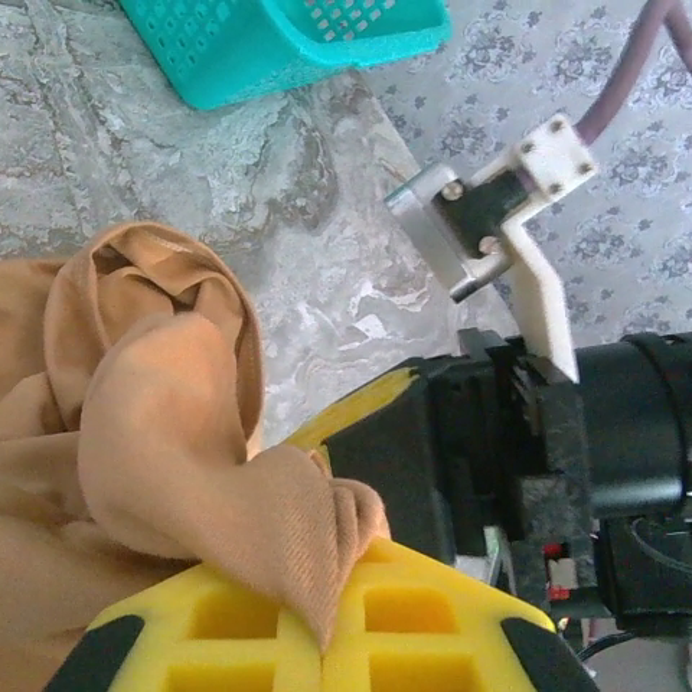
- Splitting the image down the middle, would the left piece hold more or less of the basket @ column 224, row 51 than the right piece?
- more
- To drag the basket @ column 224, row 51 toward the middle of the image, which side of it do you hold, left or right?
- right
